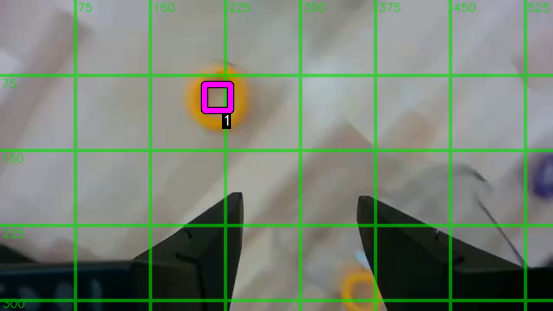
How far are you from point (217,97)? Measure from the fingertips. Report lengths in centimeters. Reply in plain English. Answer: Something like 17.6 centimetres.
